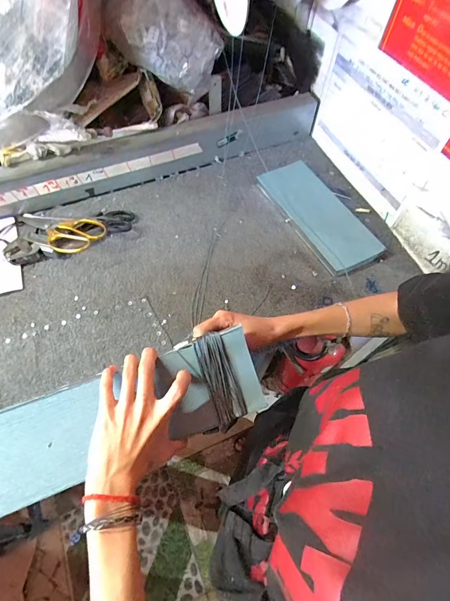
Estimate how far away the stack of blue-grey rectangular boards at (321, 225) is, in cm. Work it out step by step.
Edges: (273, 169), (364, 266)
Physical span ≈ 24.7 cm
Apparent span = √((364 − 273)² + (266 − 169)²) = 133 px
Focal length ≈ 320 px
Depth = focal length × physical span ÷ apparent span = 320 × 24.7 ÷ 133 = 59.4 cm
